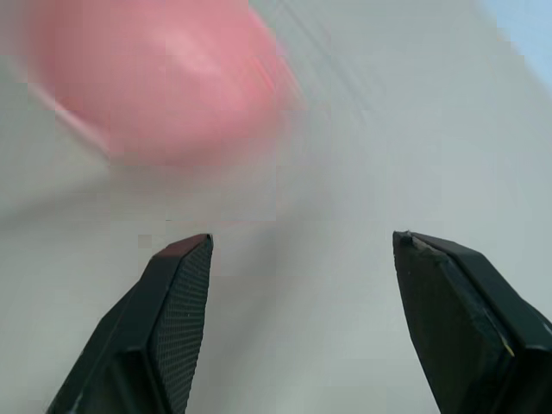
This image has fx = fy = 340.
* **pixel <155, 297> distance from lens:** 65 mm
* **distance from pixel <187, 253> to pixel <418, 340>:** 61 mm
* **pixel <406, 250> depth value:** 92 mm
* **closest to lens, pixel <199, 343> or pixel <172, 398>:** pixel <172, 398>
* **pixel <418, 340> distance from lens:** 84 mm
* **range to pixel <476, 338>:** 61 mm
